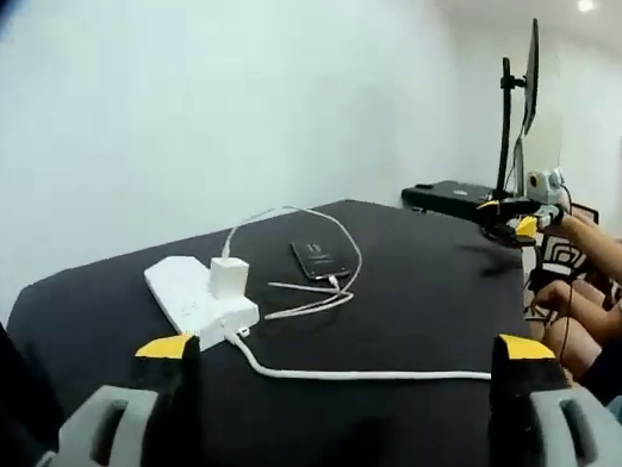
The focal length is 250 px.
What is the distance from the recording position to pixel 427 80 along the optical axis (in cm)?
131.2

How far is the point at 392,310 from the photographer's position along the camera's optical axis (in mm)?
327

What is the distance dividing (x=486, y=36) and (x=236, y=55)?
8.164ft

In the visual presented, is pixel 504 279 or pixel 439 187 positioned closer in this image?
pixel 504 279

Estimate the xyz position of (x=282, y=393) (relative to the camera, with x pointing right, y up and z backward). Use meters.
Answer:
(-0.031, -0.150, -0.202)

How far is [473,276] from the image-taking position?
0.399 meters

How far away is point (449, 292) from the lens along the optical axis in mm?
357

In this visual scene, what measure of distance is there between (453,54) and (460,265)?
2.297m

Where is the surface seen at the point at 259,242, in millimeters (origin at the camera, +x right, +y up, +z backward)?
(-121, -21, -577)

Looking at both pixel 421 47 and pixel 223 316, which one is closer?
pixel 223 316

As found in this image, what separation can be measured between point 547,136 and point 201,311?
8.800 ft

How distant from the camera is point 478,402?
161 mm

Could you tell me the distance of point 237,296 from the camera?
0.307 m

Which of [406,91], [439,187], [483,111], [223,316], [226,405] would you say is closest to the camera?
[226,405]

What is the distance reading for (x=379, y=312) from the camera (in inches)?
12.74

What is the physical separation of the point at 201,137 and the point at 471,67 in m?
2.499

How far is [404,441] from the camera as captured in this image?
14.2cm

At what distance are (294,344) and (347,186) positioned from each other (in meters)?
0.818

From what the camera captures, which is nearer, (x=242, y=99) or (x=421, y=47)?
(x=242, y=99)

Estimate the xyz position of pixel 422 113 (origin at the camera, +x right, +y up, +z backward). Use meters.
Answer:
(0.682, 0.759, -1.345)

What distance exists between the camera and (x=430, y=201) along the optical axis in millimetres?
1304

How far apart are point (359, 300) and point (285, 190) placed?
1.700ft

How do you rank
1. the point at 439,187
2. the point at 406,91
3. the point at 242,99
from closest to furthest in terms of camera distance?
the point at 242,99, the point at 406,91, the point at 439,187
